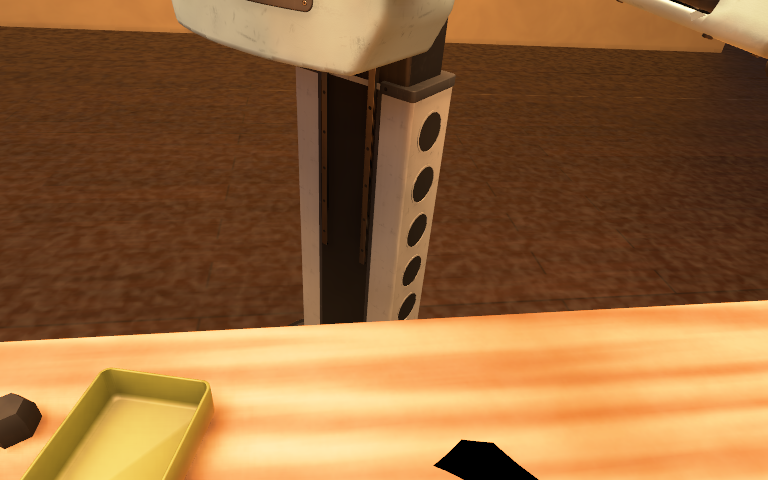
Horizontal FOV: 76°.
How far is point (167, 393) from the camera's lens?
1.318 feet

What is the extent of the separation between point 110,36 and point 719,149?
447.8 centimetres

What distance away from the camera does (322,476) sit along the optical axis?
0.369 m

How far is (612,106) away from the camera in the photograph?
3439mm

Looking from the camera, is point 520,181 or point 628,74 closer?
point 520,181

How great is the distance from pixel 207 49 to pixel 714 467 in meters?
4.214

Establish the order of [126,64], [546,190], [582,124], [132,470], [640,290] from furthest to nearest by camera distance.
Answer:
[126,64], [582,124], [546,190], [640,290], [132,470]

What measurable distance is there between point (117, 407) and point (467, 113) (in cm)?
298.0

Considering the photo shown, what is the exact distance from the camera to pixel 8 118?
259.7cm

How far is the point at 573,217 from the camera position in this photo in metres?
2.169

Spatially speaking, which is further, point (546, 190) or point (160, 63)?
point (160, 63)

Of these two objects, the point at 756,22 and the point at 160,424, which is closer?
the point at 756,22

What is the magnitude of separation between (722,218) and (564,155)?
803mm

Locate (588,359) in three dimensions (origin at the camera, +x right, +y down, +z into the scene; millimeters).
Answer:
(200, 117, 483)

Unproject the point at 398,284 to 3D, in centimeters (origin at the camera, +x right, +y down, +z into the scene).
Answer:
(2.4, 7.4, 81.8)

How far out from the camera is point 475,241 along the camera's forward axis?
1.964m

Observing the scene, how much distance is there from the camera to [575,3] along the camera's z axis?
15.015 feet

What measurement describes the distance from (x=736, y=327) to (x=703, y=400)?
0.134 m

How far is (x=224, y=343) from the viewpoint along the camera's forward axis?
46.7 centimetres

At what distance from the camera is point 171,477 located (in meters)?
0.334

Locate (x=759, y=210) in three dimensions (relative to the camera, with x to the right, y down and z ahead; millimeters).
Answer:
(1781, -140, 2342)

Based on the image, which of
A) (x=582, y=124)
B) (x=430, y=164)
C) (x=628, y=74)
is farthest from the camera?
(x=628, y=74)

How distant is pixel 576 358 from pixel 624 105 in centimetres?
351.3
